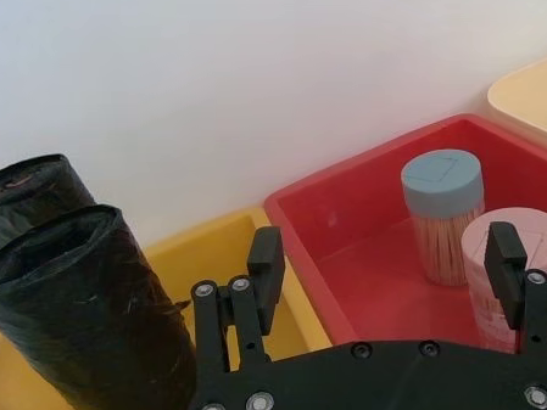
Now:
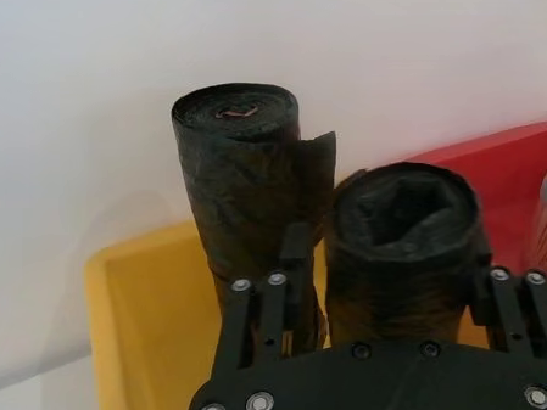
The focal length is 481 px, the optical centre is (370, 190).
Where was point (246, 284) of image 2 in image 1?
on the gripper
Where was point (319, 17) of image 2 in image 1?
[135, 82]
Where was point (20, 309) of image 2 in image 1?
out of view
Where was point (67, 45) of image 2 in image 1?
out of view
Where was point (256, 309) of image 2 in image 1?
on the gripper
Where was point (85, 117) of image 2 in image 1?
out of view
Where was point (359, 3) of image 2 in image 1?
[173, 61]
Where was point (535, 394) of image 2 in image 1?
on the gripper
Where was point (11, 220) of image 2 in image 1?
out of view
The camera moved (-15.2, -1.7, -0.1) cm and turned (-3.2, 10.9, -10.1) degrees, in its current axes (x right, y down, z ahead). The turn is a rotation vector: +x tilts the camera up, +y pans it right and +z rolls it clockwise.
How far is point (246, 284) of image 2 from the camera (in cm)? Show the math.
Same point in image 1: it moves with the camera, so can't triangulate
Depth by eye: about 15.1 cm
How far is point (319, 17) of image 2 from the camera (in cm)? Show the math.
Same point in image 1: (135, 82)
Lens distortion: small
Without the rotation = (135, 82) rotated by (3.2, -10.9, 10.1) degrees = (33, -16)
Disparity in x = 33 - 319 = -286 px
Pixels from centre = 33 - 370 = -337 px
Depth = (focal length * move right - pixels from centre * move ahead) / disparity = (481 * (-15.2) - (-337) * (-0.1)) / (-286) = (-7311.2 - 33.7) / (-286) = -7344.9 / (-286) = 25.7 cm
